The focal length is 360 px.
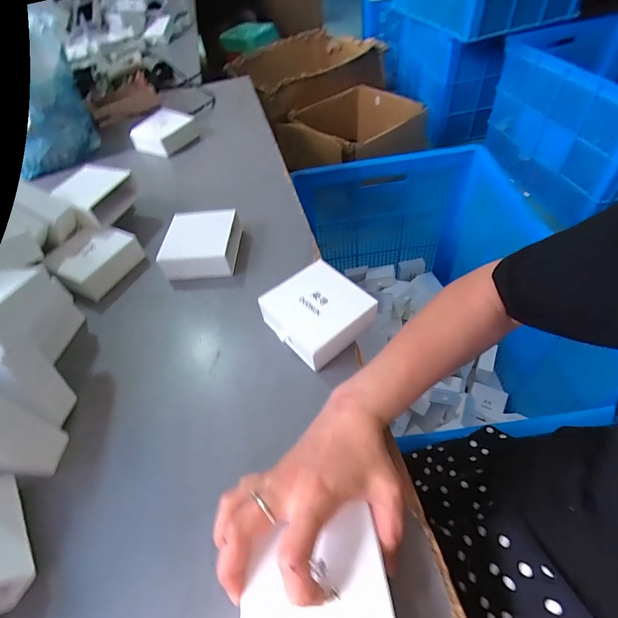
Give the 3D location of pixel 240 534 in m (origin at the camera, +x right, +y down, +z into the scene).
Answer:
(-0.043, 0.144, 0.229)

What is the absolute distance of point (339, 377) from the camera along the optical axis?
0.36 metres

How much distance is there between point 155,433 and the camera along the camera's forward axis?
1.158ft

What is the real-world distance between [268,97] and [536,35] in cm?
131.6

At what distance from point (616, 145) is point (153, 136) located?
1481mm

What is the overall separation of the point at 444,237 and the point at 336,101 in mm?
900

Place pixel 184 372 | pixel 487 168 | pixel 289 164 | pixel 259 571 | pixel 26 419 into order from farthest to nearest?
pixel 289 164, pixel 487 168, pixel 184 372, pixel 26 419, pixel 259 571

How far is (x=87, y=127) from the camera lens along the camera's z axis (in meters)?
0.75

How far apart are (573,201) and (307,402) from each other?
1.54 metres

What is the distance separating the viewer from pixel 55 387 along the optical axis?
347mm

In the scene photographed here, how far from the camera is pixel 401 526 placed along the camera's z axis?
9.53 inches

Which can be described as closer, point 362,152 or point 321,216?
point 321,216

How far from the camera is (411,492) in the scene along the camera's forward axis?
29.3cm

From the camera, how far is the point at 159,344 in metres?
0.41

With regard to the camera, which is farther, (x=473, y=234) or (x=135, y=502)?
(x=473, y=234)

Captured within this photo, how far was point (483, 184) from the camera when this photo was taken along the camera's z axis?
1175mm

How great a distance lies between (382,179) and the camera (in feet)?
3.52

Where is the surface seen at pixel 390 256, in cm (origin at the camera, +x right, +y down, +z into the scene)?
(30.2, -19.8, 133.8)

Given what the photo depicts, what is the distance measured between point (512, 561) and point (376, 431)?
6.30 inches

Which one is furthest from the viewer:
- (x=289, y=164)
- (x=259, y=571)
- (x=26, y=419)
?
(x=289, y=164)

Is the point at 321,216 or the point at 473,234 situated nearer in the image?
the point at 321,216

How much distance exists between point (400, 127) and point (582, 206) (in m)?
0.77

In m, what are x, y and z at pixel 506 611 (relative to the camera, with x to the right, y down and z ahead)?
(0.150, 0.231, 0.274)
